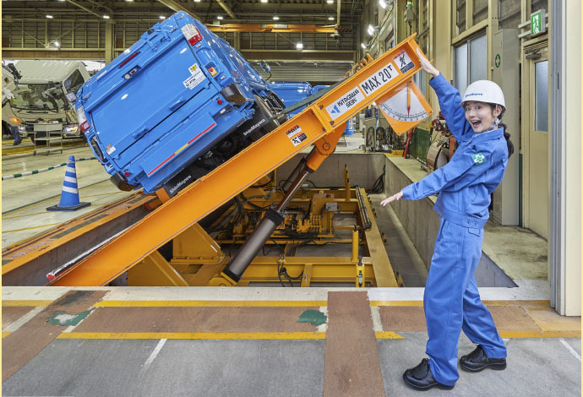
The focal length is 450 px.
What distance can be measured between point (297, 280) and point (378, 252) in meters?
1.26

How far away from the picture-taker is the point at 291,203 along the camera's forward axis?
10375 millimetres

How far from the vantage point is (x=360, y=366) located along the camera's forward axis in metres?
2.72

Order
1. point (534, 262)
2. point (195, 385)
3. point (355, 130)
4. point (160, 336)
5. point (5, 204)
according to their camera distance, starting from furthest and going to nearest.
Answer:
point (355, 130) → point (5, 204) → point (534, 262) → point (160, 336) → point (195, 385)

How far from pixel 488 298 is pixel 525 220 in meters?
2.48

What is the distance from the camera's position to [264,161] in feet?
15.3

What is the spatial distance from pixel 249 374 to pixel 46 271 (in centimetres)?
337

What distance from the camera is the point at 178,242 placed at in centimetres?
643

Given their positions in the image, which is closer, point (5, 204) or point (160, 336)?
point (160, 336)

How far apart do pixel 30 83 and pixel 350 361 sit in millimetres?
19285

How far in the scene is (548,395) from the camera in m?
2.45

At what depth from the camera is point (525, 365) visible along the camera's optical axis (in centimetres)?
274

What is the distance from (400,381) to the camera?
260 centimetres

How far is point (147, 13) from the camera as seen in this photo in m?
30.6

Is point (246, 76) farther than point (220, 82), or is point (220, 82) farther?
point (246, 76)

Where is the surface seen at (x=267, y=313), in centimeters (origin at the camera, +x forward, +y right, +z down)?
(347, -19, 90)

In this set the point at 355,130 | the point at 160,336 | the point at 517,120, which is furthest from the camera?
the point at 355,130

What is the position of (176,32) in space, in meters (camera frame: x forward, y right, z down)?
(4.65, -1.20, -1.73)

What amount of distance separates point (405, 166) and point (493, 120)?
809cm

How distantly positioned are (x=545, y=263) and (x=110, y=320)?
3979 millimetres

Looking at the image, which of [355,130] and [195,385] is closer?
[195,385]

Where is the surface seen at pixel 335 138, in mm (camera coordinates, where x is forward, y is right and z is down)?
(5773, 563, -770)

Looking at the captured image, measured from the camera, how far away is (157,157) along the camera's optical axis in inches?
185
